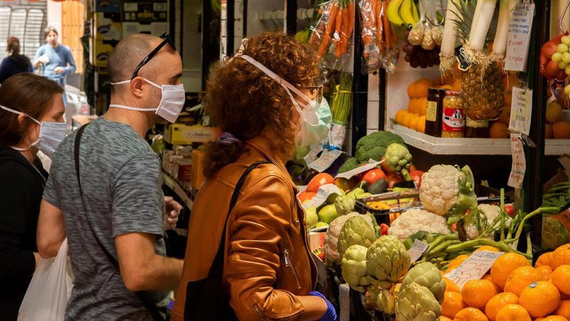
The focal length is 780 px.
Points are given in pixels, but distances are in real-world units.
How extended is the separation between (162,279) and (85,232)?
0.99ft

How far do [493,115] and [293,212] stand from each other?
1802mm

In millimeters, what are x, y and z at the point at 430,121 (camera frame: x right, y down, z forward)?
(755, -202, 4013)

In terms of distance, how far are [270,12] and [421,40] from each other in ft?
6.92

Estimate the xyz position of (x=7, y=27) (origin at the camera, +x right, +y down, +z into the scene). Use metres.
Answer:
(-7.69, -3.67, 21.49)

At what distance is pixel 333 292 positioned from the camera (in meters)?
3.08

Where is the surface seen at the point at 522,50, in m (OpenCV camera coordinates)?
(0.84, -0.39, 2.75)

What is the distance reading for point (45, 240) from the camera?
272 centimetres

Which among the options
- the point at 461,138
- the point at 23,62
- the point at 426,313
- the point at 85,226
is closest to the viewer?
the point at 426,313

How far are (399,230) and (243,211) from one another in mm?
1126

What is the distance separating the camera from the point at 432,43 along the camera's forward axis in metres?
4.17

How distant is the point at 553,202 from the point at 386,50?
1660 millimetres

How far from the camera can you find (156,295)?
2.63 m

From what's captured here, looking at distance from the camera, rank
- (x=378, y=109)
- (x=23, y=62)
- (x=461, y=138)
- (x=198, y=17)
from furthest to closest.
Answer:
(x=23, y=62)
(x=198, y=17)
(x=378, y=109)
(x=461, y=138)

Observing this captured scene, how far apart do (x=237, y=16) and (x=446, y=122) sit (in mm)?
2860

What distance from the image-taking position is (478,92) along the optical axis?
3562 mm

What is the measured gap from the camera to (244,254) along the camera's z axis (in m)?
2.11

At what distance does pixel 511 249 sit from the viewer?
2744mm

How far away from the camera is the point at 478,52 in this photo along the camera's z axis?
329 cm

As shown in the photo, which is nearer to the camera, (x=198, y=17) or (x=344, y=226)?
(x=344, y=226)

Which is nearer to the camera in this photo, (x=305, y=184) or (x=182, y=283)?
(x=182, y=283)

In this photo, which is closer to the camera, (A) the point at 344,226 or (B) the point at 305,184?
(A) the point at 344,226

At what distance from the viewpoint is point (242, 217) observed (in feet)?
7.00
